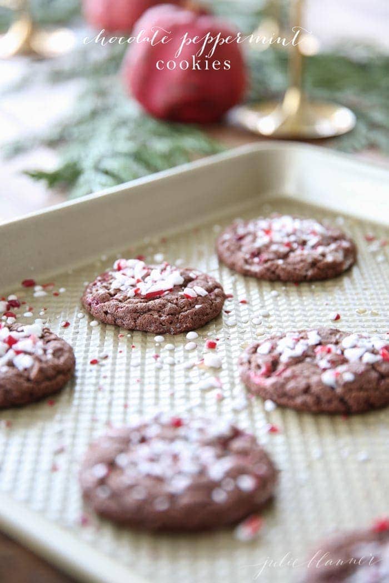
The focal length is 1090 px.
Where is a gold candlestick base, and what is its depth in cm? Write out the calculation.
Position in the image: (295, 120)
Opposite edges: (233, 117), (355, 121)
Size in pixels = √((355 - 233)² + (121 - 117)²) = 122 px
True size ≈ 8.0 cm
Distance from the camera = focal length · true size / size in pixels = 1090 · 8.0 / 122 = 71.5 cm
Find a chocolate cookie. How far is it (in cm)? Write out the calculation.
Position in the image: (178, 475)
Opposite edges: (80, 475), (275, 473)
Size in pixels = √((275 - 80)² + (475 - 473)²) = 195 px
True size ≈ 8.0 cm
Distance from the camera = focal length · true size / size in pixels = 1090 · 8.0 / 195 = 44.7 cm
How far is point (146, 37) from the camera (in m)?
0.690
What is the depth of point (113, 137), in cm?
67.4
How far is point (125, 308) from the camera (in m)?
0.530
